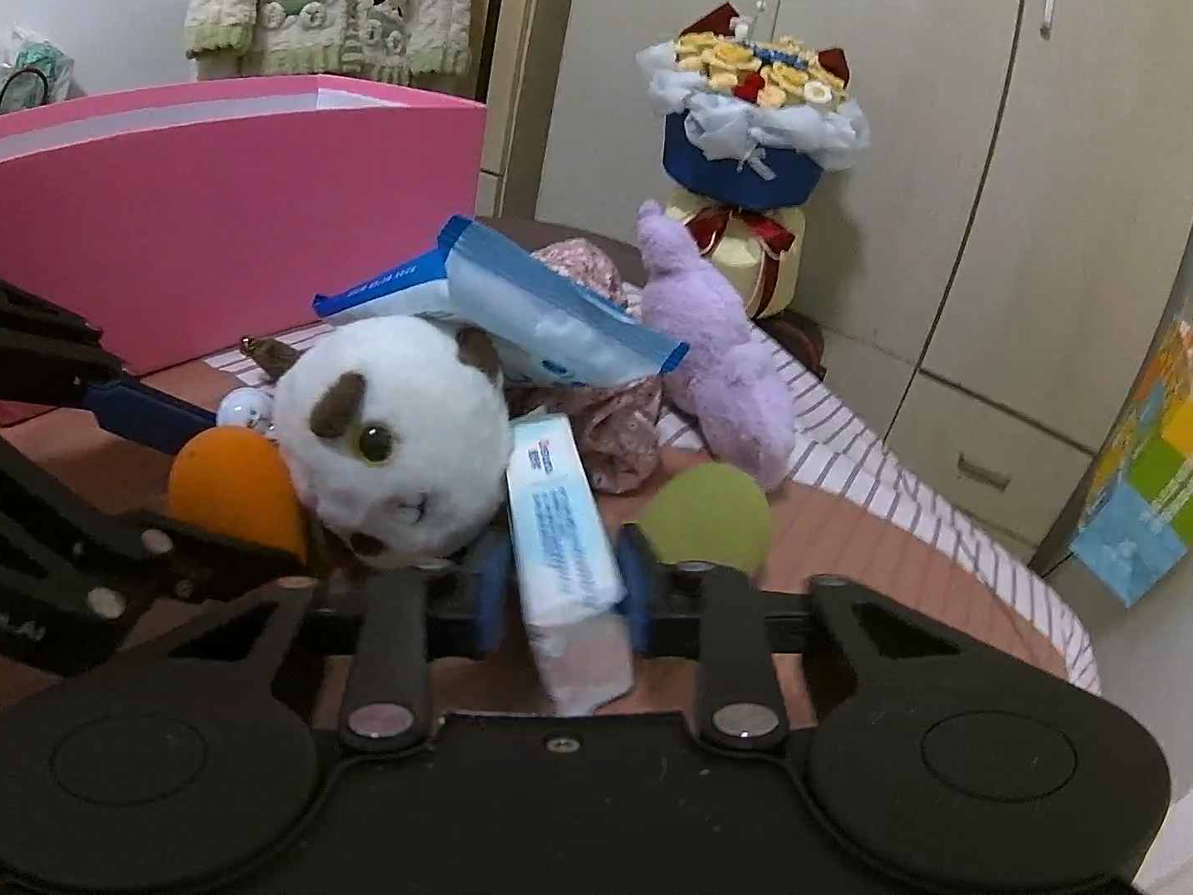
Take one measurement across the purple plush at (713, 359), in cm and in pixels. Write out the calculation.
Real span ≈ 12.8 cm
Opposite edges: (644, 204), (772, 491)
Apparent span = √((772 − 644)² + (491 − 204)²) = 314 px
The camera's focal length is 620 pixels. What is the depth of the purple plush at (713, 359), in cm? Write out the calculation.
Distance from the camera = focal length × real span ÷ apparent span = 620 × 12.8 ÷ 314 = 25.3 cm
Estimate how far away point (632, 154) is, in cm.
94.4
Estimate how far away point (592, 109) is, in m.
0.947
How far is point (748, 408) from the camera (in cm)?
22.3
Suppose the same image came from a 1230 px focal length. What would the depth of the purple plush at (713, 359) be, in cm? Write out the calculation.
Distance from the camera = focal length × real span ÷ apparent span = 1230 × 12.8 ÷ 314 = 50.1 cm
